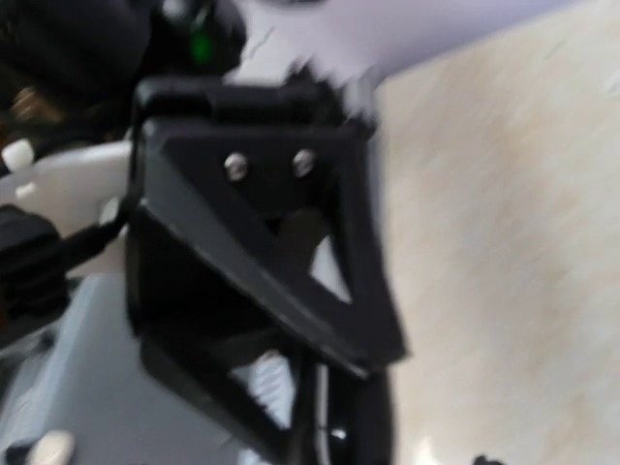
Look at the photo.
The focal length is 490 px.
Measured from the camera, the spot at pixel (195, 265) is 15.8 cm away.
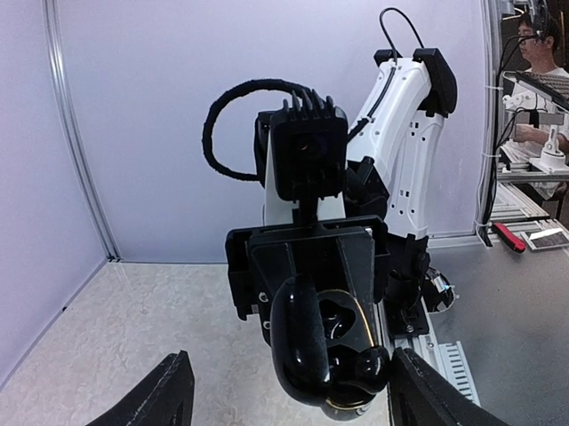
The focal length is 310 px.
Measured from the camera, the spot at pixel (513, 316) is 43.8 cm away.
